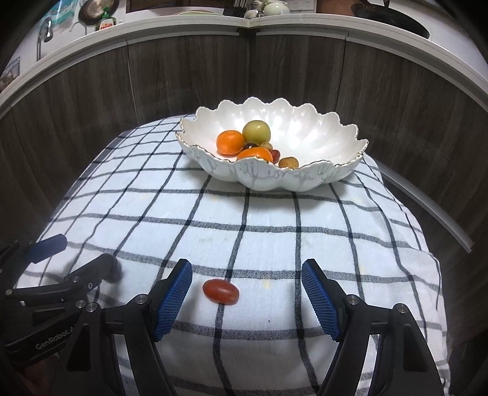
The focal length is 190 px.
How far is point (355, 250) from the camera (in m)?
0.171
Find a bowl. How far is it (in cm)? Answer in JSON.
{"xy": [328, 150], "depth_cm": 29.6}
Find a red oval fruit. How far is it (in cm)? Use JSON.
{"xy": [219, 290], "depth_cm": 13.5}
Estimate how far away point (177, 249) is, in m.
0.176
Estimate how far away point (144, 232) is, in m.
0.189
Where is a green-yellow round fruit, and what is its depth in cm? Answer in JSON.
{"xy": [256, 131], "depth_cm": 27.8}
